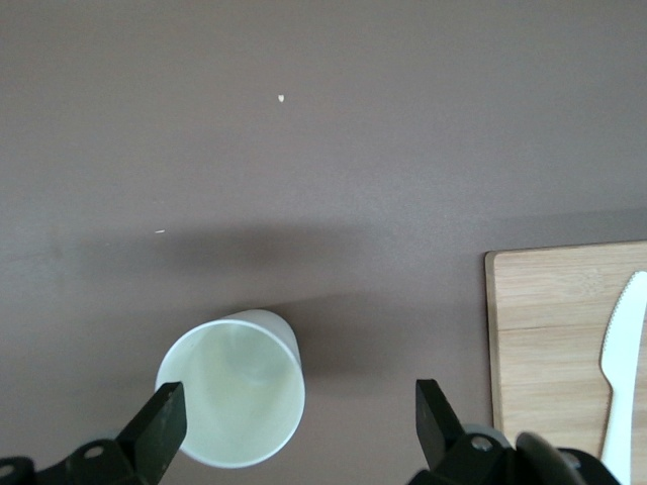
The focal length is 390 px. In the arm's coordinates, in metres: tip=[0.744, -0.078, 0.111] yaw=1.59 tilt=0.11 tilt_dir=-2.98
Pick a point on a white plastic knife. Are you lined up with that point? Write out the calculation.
White plastic knife: pixel (619, 364)
Spot straight below the gripper: (311, 327)
Error right in the image ~ 0.205 m
Error up in the image ~ -0.025 m
Image right, in the arm's axes = (cos(yaw), sin(yaw)) = (cos(1.59), sin(1.59)) = (-0.019, 1.000)
Image up, in the arm's axes = (-sin(yaw), cos(yaw)) = (-1.000, -0.019)
Move = error right * image right + error up * image up = 0.205 * (-0.019, 1.000) + (-0.025) * (-1.000, -0.019) = (0.021, 0.205) m
New position = tip + move = (0.744, -0.078) + (0.021, 0.205) = (0.765, 0.127) m
Distance to move = sqrt(0.021**2 + 0.205**2) = 0.206 m
Lined up (within 0.02 m)? 0.206 >= 0.02, so no
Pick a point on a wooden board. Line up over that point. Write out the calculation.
Wooden board: pixel (550, 333)
Spot straight below the gripper: (311, 327)
Error right in the image ~ 0.159 m
Error up in the image ~ -0.004 m
Image right, in the arm's axes = (cos(yaw), sin(yaw)) = (cos(1.59), sin(1.59)) = (-0.019, 1.000)
Image up, in the arm's axes = (-sin(yaw), cos(yaw)) = (-1.000, -0.019)
Move = error right * image right + error up * image up = 0.159 * (-0.019, 1.000) + (-0.004) * (-1.000, -0.019) = (0.001, 0.159) m
New position = tip + move = (0.744, -0.078) + (0.001, 0.159) = (0.745, 0.081) m
Distance to move = sqrt(0.001**2 + 0.159**2) = 0.159 m
Already lined up (within 0.02 m)? 0.159 >= 0.02, so no
